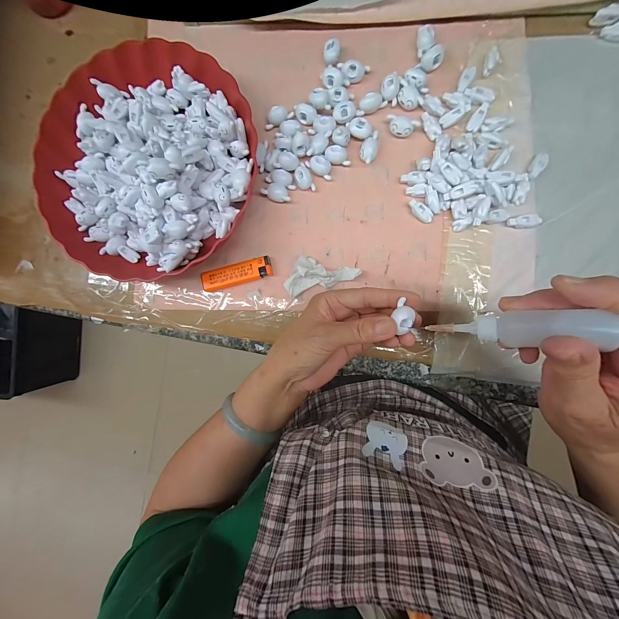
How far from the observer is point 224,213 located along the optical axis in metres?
0.28

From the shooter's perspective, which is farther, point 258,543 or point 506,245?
point 506,245

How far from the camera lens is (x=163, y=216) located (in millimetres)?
281

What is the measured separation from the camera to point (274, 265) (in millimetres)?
307

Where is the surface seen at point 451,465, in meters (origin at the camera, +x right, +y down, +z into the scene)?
(0.107, 0.117, 0.201)

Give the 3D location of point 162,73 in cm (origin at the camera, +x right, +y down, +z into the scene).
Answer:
(-16.6, -26.7, 30.2)

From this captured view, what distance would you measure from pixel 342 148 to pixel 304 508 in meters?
0.32

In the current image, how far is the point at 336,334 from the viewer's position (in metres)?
0.22

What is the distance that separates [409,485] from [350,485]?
39 mm

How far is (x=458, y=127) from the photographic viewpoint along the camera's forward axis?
0.28 m

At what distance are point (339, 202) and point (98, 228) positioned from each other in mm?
276

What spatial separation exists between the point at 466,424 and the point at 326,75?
1.373 ft

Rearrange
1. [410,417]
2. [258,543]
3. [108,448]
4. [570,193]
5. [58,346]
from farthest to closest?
[108,448] → [58,346] → [570,193] → [410,417] → [258,543]

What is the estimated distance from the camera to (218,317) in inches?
12.38

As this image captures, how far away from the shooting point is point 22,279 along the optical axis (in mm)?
356

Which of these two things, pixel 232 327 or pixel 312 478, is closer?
pixel 312 478

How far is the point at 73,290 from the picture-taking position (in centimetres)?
34.3

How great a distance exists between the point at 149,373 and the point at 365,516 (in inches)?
68.44

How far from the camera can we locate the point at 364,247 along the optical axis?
292mm

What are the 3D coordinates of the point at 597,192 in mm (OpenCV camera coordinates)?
(285, -116, 265)

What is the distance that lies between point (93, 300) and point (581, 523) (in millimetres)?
498

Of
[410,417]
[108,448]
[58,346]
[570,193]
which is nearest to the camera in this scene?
[410,417]

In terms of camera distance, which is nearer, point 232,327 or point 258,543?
point 258,543
